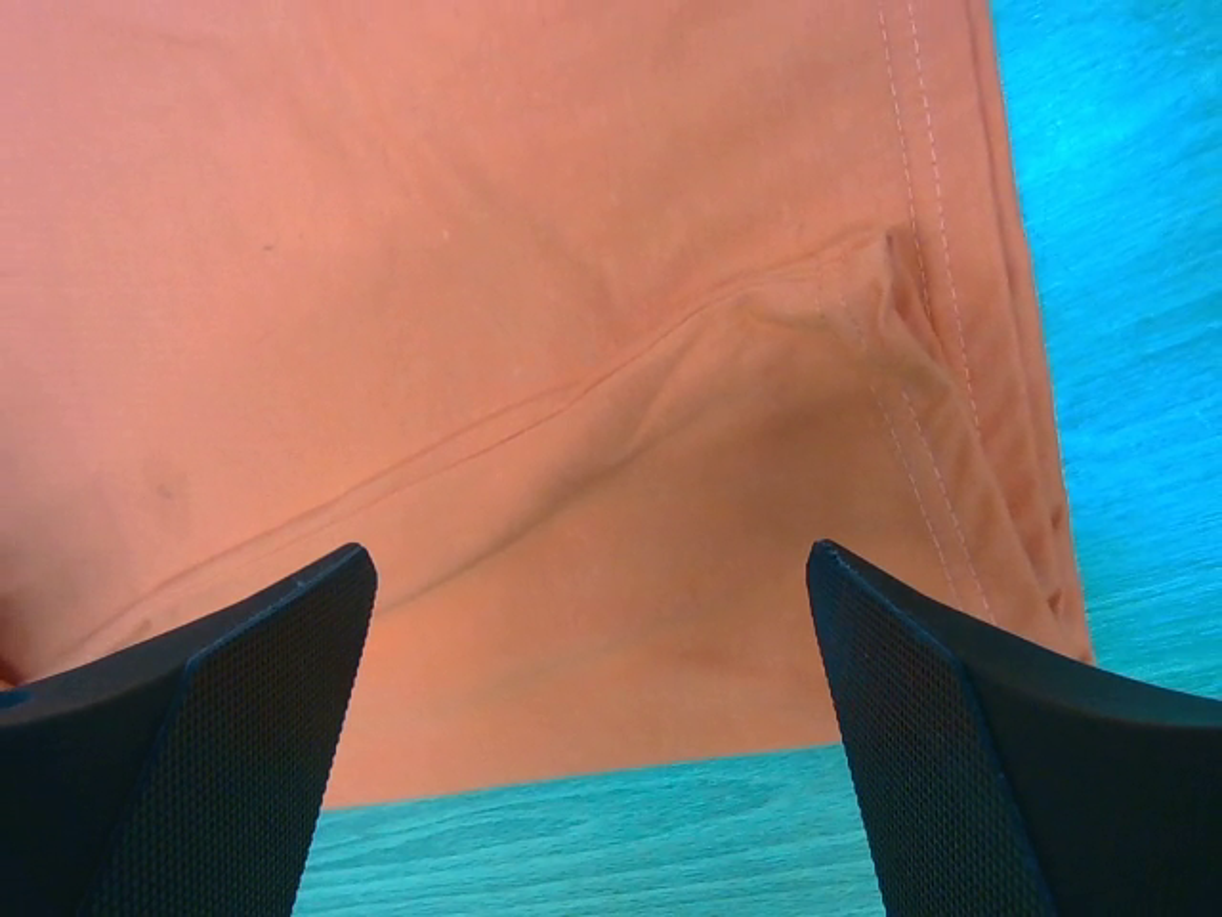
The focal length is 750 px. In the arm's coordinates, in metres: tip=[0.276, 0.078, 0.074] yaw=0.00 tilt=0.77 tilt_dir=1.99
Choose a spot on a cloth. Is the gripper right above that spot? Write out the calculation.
Cloth: pixel (575, 306)
Spot straight below the gripper: (675, 495)
Gap right in the picture ≈ -0.028 m
Gap up in the picture ≈ 0.051 m
Picture right, in the arm's axes = (cos(yaw), sin(yaw)) = (cos(0.00), sin(0.00)) = (1.000, 0.000)
Picture up, in the arm's axes = (-sin(yaw), cos(yaw)) = (0.000, 1.000)
Move = gap right × picture right + gap up × picture up = -0.028 × (1.000, 0.000) + 0.051 × (0.000, 1.000) = (-0.028, 0.051) m
Target = tip + move = (0.276, 0.078) + (-0.028, 0.051) = (0.248, 0.129) m
Distance to move = √((-0.028)² + 0.051²) = 0.058 m
Lined up (within 0.02 m)? 0.058 ≥ 0.02, so no
